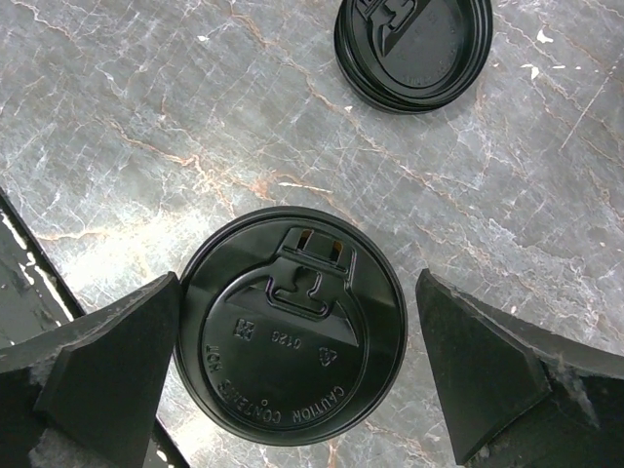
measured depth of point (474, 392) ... 0.100 m
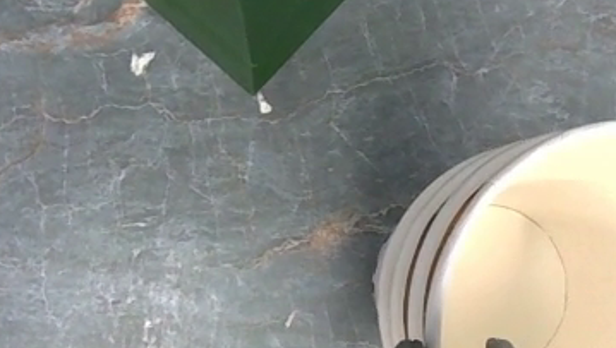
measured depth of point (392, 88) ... 0.312 m
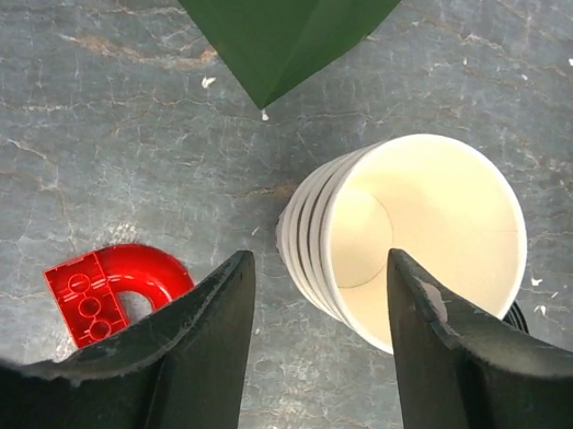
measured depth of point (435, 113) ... 0.380 m
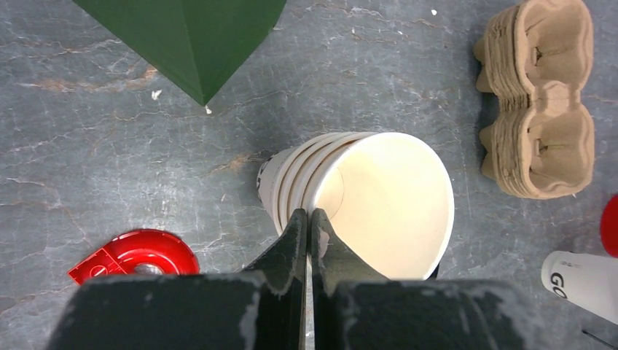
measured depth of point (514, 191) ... 0.350 m
